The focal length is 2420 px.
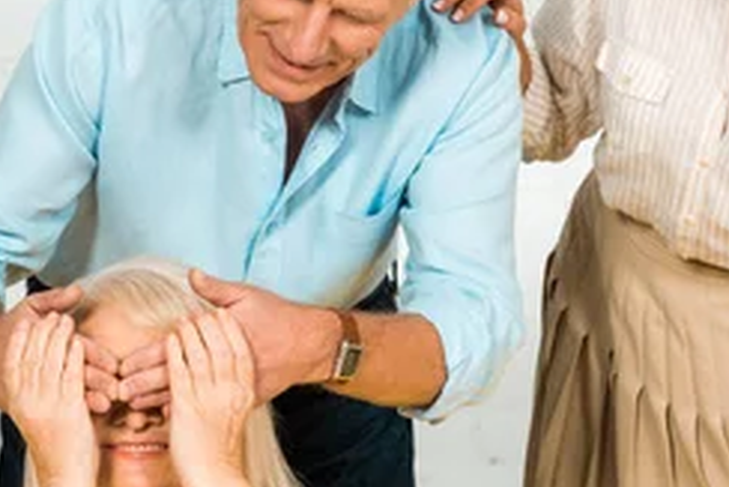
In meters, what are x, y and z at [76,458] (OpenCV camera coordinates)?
(-0.23, 0.17, 1.93)

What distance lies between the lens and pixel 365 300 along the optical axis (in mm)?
2556

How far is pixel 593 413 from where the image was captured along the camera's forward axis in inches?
109

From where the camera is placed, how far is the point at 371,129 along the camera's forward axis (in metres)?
2.31

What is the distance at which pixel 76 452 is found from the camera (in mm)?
1932

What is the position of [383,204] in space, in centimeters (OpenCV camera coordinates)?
(2, -4, 235)

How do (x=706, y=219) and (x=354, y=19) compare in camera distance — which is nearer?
(x=354, y=19)

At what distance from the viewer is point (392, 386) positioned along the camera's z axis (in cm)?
212

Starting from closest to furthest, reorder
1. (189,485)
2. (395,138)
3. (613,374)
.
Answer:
(189,485), (395,138), (613,374)

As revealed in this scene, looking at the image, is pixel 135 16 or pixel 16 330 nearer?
pixel 16 330

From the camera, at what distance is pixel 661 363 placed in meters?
2.67

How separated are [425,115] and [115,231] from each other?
33cm

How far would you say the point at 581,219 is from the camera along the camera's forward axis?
9.24 feet

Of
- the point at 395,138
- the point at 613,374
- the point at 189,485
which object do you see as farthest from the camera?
the point at 613,374

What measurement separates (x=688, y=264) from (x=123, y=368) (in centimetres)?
87

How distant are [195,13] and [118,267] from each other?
328 millimetres

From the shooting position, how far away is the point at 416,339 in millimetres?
2142

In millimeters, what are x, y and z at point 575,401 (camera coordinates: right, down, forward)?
(239, 180, 2779)

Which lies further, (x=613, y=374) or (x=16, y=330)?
(x=613, y=374)

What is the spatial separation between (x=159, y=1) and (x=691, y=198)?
1.99 feet

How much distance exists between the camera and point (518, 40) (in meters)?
2.45

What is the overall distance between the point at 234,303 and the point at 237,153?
36cm

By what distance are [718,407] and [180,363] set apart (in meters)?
0.91
